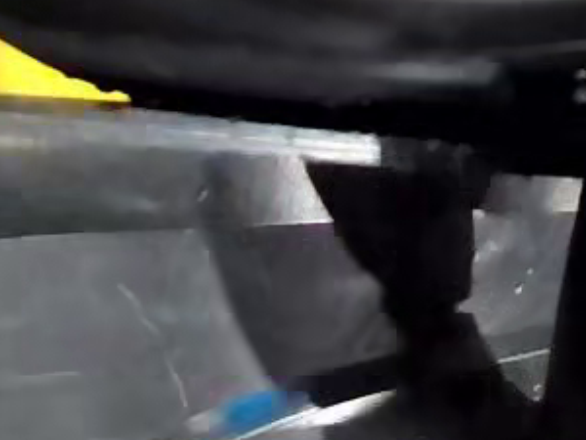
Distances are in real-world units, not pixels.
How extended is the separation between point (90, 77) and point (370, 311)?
65mm

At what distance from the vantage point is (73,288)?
11.7cm

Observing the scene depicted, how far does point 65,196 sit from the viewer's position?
10.9 cm

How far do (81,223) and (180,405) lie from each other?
0.038 meters

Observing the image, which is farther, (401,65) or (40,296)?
(40,296)

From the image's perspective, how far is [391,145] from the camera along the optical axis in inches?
3.98

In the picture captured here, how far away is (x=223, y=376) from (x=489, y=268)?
5.5cm

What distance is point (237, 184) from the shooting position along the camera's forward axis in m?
0.108

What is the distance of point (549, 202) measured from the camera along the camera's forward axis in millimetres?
110

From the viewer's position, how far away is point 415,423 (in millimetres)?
104

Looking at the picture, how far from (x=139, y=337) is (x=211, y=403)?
0.018 meters

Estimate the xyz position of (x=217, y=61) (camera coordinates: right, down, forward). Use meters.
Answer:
(-0.007, -0.015, 0.060)

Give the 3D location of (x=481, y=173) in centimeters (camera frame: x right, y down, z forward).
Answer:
(3.5, -0.9, 10.5)

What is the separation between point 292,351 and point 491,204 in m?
0.048

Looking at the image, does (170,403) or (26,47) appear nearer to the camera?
(26,47)

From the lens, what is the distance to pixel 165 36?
59 mm

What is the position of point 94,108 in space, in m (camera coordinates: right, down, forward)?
(-0.030, -0.017, 0.101)

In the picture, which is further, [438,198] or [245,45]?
[438,198]

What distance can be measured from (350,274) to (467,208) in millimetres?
26

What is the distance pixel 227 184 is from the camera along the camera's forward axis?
0.108 metres

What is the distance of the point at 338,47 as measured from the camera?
55mm
